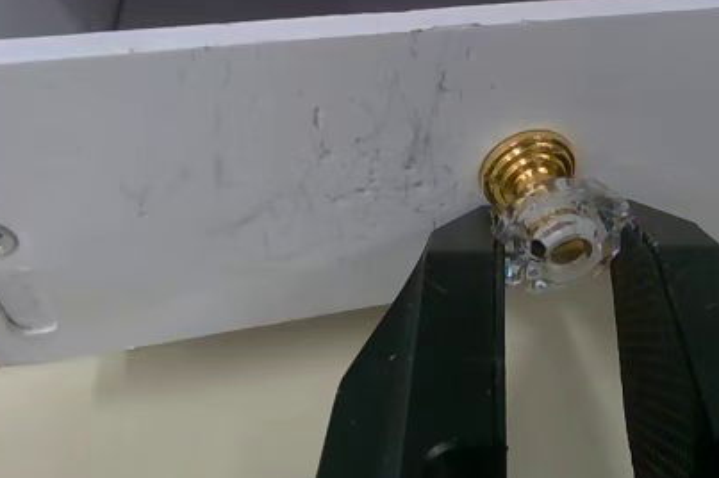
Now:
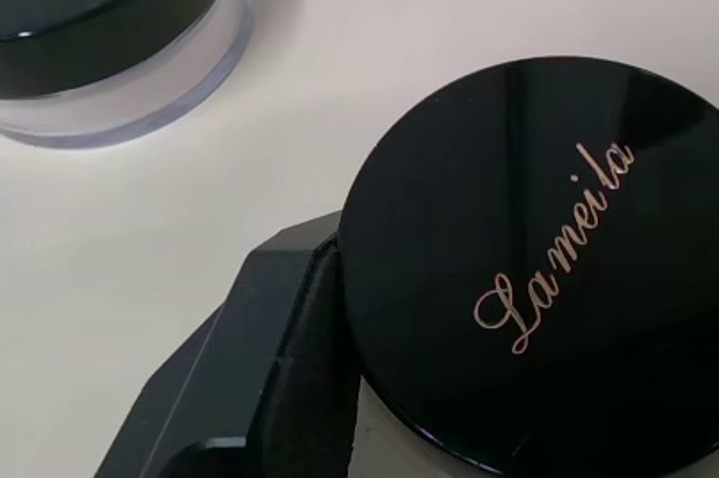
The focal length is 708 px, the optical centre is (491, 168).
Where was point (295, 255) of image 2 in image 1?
on the gripper
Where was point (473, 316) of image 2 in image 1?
moved
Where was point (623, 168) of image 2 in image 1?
out of view
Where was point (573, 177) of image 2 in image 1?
moved
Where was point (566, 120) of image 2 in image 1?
out of view
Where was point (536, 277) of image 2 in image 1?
out of view
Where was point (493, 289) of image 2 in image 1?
out of view
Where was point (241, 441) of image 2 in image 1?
on the gripper
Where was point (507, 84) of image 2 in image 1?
moved
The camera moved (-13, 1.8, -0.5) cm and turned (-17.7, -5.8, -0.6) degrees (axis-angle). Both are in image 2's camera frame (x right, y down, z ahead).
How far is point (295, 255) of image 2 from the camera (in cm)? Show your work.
Same point in image 1: it moves with the camera, so can't triangulate
Depth ≈ 7.6 cm
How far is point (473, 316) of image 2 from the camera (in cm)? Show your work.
Same point in image 1: it moved, so can't triangulate
Depth ≈ 7.4 cm
